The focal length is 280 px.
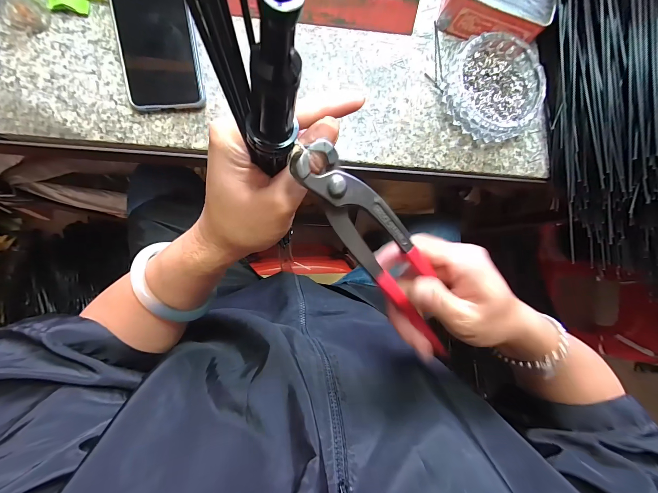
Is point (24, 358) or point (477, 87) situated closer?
point (24, 358)

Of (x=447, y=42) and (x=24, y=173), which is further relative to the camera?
(x=24, y=173)

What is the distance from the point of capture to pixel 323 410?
0.21 meters

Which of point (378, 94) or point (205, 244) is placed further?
point (378, 94)

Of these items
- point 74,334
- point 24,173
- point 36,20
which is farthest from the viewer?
point 24,173

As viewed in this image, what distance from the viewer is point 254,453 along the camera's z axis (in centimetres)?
17.0

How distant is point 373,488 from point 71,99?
17.20 inches

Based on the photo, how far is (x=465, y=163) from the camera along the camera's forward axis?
35.5 centimetres

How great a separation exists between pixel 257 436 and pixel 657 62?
1.679 ft

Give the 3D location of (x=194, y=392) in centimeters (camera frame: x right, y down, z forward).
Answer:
(-9.8, 10.7, 20.4)

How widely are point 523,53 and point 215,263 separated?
42.9cm

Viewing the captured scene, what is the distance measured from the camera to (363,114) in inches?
13.26

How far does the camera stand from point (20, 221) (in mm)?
910

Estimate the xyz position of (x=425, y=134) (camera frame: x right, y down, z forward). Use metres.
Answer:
(0.119, -0.138, 0.348)

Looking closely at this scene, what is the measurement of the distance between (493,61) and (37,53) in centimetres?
50.4

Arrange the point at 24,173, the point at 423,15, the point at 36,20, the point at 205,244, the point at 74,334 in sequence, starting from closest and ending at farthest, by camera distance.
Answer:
1. the point at 205,244
2. the point at 74,334
3. the point at 36,20
4. the point at 423,15
5. the point at 24,173

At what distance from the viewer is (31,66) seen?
28.6cm

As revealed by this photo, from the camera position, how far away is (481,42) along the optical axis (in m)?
0.33

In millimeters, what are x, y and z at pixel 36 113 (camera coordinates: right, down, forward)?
(-298, -136, 286)

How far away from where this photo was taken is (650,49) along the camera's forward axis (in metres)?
0.29

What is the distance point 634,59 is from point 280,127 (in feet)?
1.36

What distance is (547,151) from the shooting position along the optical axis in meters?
0.37

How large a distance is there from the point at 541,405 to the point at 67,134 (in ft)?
1.78
